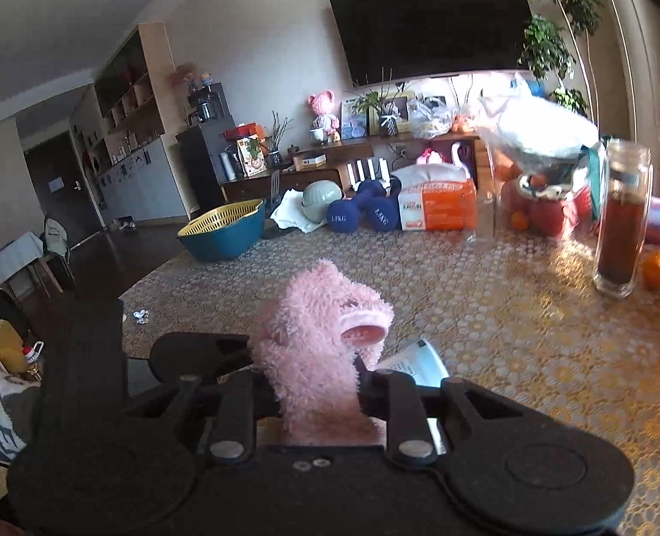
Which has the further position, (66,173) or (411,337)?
(66,173)

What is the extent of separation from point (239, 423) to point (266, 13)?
8.970 feet

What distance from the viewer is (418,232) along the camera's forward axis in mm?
531

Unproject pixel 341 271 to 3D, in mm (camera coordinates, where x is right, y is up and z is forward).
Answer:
(17, -5, 472)

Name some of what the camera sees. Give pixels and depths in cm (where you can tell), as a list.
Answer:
- orange fruit (657, 271)
- pale green round lidded pot (321, 200): 63.1 cm
- black television (433, 32): 139.0 cm
- gold lace-patterned tablecloth (523, 333)

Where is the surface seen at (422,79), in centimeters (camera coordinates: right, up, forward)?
(55.3, 113.4, 162.3)

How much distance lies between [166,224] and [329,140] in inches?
90.20

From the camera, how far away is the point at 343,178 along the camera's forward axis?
6.584 ft

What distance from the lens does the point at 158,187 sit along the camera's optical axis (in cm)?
310.9

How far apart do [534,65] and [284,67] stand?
5.647ft

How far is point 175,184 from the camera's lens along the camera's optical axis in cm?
290.4

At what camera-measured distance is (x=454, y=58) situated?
4.657 ft

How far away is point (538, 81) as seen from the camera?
1210 mm

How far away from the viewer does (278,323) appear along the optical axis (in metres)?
0.10

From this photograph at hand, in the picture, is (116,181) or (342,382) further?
(116,181)

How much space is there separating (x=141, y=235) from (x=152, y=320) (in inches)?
139.86

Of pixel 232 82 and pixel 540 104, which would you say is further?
pixel 232 82

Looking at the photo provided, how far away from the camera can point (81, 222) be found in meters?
4.02
